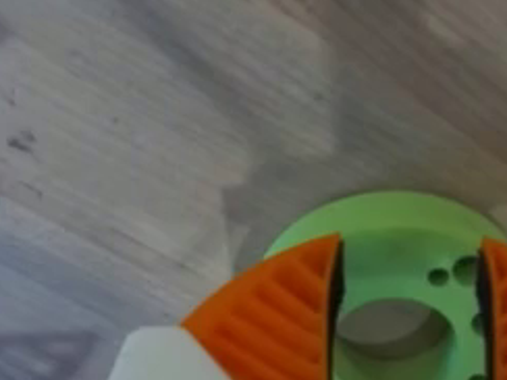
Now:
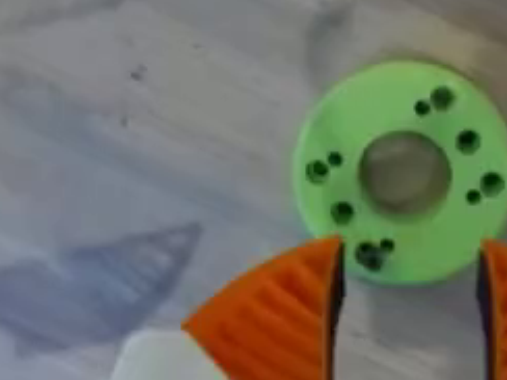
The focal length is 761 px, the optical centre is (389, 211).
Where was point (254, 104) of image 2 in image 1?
[195, 208]
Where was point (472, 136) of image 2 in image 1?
hidden
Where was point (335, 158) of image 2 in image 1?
hidden
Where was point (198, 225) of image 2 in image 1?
[93, 334]
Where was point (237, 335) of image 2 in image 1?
on the gripper
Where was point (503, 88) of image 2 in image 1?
out of view
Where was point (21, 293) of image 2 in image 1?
out of view
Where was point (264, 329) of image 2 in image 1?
on the gripper
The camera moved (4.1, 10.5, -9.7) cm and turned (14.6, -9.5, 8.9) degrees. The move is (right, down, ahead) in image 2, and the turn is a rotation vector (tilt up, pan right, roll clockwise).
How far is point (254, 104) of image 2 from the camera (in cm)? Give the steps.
Match in image 1: (195, 208)
Lens distortion: small
Corrected for the turn = (195, 208) rotated by (-14.6, 9.5, -8.9) degrees = (338, 424)
Disparity in y = 424 - 104 = 320 px
Pixels from centre = 424 - 211 = 213 px
Depth = (focal length × move down - pixels from centre × move ahead) / disparity = (761 × 10.5 - 213 × (-9.7)) / 320 = (7990.5 - (-2066.1)) / 320 = 10056.6 / 320 = 31.4 cm
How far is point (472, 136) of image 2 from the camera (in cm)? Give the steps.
Match in image 1: hidden, so can't triangulate
Depth ≈ 30.0 cm
